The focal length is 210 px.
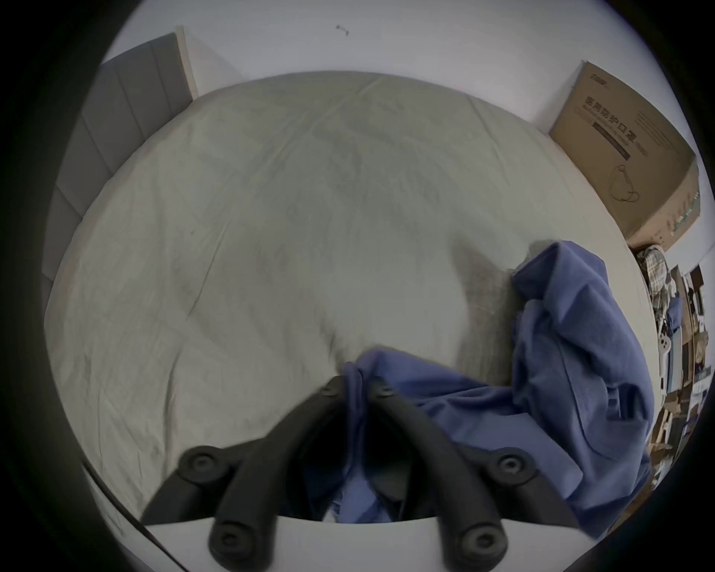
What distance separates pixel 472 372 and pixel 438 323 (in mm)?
43

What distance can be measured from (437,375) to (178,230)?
247 millimetres

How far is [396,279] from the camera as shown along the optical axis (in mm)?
145

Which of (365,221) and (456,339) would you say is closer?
(456,339)

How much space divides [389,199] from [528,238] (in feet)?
0.54

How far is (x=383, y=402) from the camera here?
7.8 centimetres

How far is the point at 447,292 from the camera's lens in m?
0.14

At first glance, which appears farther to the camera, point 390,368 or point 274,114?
point 274,114

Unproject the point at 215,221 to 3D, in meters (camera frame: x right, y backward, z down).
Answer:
(-0.127, -0.155, -0.058)

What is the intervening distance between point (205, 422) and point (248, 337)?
0.07 meters

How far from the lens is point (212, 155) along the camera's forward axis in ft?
0.66

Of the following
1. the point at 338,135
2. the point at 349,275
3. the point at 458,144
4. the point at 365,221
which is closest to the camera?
the point at 349,275

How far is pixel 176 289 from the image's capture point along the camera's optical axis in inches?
4.99

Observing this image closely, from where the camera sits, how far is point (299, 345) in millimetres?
122

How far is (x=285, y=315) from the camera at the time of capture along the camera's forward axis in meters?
0.13

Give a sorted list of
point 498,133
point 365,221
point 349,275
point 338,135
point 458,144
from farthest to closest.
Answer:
1. point 498,133
2. point 458,144
3. point 338,135
4. point 365,221
5. point 349,275

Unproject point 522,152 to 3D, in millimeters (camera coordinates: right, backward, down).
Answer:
(359, -305, -294)

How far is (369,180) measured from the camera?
0.19m

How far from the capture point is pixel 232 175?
0.598 ft

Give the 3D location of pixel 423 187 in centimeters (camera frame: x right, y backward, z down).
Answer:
(6.6, -19.1, -9.9)

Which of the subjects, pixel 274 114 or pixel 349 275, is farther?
pixel 274 114

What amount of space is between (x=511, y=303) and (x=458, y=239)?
7.1 centimetres

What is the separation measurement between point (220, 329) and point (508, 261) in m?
0.24
